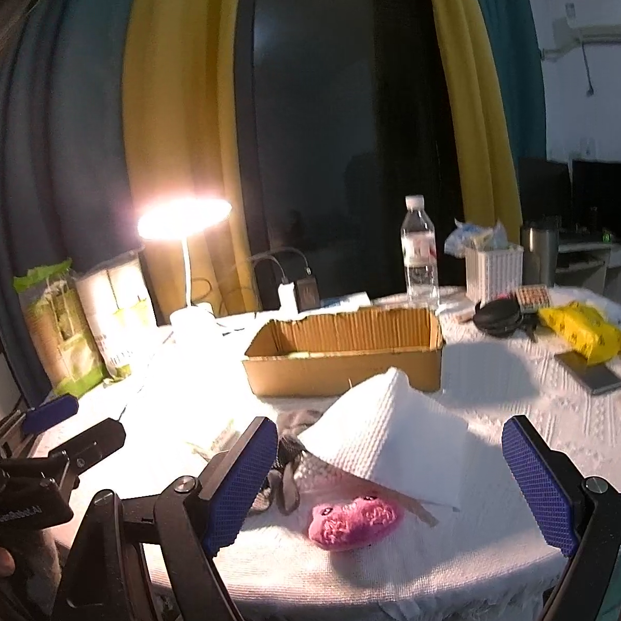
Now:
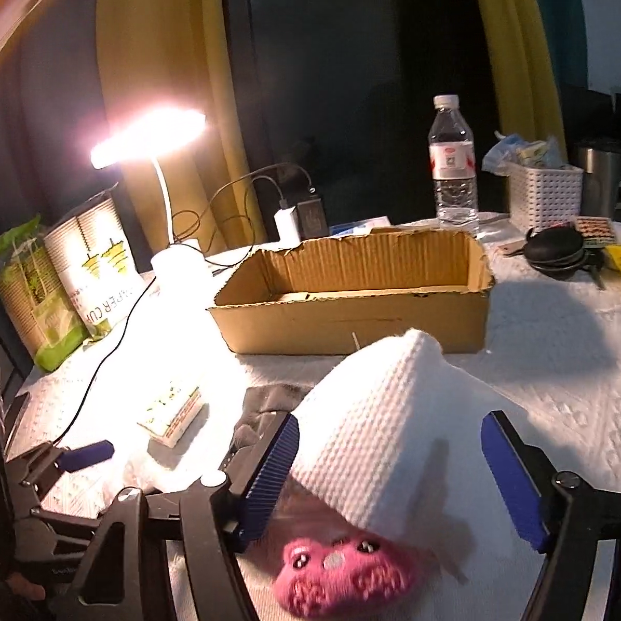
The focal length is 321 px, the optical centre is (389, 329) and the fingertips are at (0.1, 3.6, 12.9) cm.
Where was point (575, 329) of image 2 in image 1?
[509, 372]
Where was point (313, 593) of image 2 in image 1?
[337, 525]
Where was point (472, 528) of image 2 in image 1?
[436, 490]
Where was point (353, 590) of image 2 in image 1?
[364, 520]
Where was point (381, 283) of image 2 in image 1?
[365, 345]
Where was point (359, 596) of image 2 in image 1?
[367, 524]
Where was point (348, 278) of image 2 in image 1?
[340, 342]
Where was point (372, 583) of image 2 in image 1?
[374, 516]
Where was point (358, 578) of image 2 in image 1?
[366, 512]
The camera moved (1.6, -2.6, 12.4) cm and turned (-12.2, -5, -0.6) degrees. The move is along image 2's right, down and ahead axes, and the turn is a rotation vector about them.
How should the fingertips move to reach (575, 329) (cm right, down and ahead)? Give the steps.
In image 1: (509, 372)
Lens distortion: too large to triangulate
Estimated depth ~ 27.8 cm
Right of the camera ~ 18.3 cm
Down from the camera ~ 0.1 cm
Offset = (right, down, depth) - fingertips = (18.3, 0.1, 27.8) - (0.1, 3.6, 12.9) = (18.2, -3.5, 14.9) cm
Would the fingertips close on that exact spot? no
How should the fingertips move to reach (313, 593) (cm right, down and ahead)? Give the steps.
In image 1: (337, 525)
Lens distortion: too large to triangulate
Estimated depth ~ 11.1 cm
Right of the camera ~ -3.6 cm
Down from the camera ~ 12.6 cm
Offset = (right, down, depth) - fingertips = (-3.6, 12.6, 11.1) - (0.1, 3.6, 12.9) = (-3.7, 9.0, -1.8) cm
Would the fingertips close on that exact spot? no
